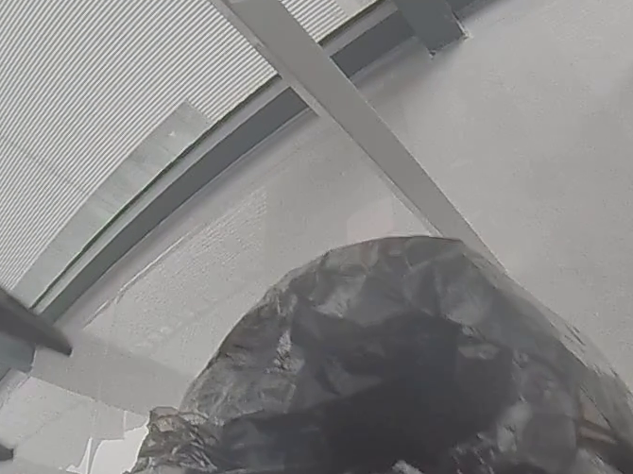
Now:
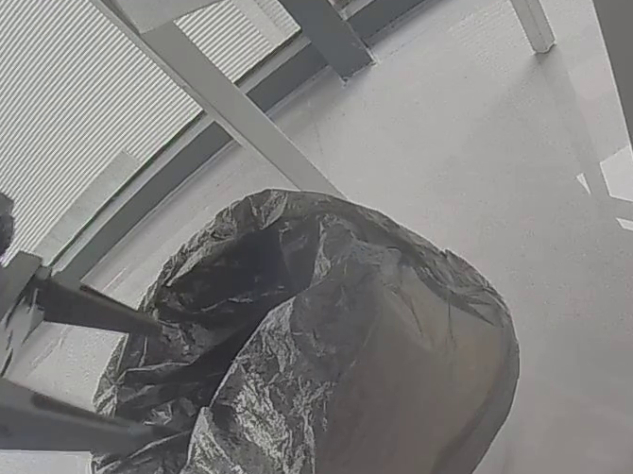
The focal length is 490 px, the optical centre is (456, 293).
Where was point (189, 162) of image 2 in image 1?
[261, 127]
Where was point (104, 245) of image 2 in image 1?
[169, 204]
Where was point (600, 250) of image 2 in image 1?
out of view
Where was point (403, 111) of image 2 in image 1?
[498, 95]
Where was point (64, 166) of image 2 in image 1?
[126, 125]
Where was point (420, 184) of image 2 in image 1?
[518, 180]
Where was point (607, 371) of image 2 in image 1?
out of view
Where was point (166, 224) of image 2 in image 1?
[231, 192]
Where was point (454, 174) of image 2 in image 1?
[557, 173]
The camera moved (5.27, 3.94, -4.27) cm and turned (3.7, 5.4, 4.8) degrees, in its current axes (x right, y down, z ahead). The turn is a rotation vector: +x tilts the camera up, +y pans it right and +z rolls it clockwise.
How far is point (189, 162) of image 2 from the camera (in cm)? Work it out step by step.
Same point in image 1: (261, 127)
Lens distortion: too large to triangulate
Depth: about 90.6 cm
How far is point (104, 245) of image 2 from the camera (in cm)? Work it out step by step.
Same point in image 1: (169, 204)
Lens distortion: too large to triangulate
Depth: about 96.6 cm
